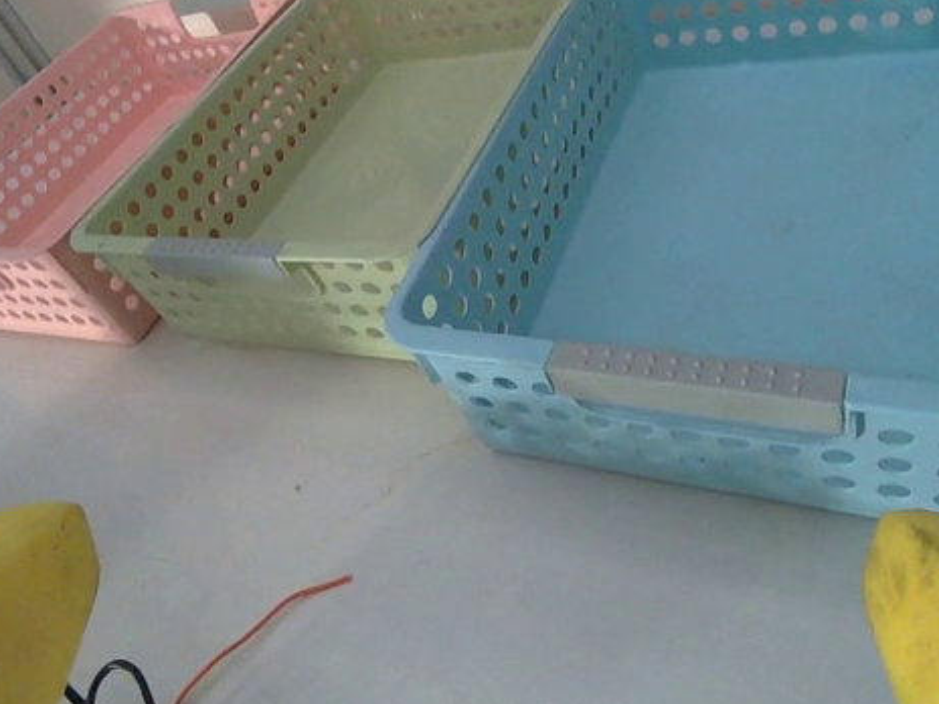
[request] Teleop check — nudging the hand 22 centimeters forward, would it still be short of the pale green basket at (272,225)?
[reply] Yes
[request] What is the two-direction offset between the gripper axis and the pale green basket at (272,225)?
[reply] 12.4 centimeters left, 12.7 centimeters down
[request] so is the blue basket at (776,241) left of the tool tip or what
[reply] No
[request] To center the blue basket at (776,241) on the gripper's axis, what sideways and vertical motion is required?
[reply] 13.0 centimeters right, 7.5 centimeters down
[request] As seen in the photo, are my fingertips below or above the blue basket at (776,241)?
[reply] Below
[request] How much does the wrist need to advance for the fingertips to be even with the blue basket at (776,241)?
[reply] 24.4 centimeters
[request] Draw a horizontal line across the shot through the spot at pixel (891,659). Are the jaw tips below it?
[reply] No
